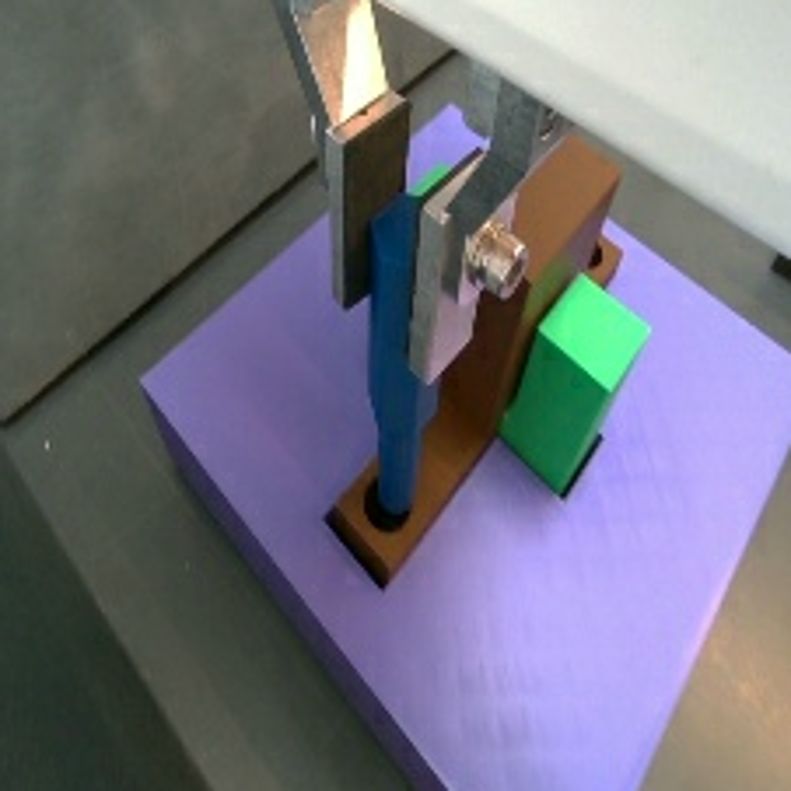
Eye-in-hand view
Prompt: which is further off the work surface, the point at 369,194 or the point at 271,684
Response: the point at 369,194

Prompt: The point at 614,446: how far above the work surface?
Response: 53 mm

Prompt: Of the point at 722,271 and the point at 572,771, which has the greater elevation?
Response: the point at 572,771

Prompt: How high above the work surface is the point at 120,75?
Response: 75 mm

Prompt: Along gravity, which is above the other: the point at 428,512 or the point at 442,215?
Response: the point at 442,215

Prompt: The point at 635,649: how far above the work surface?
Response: 54 mm

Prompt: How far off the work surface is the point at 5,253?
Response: 47 mm

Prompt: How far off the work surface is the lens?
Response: 256 mm

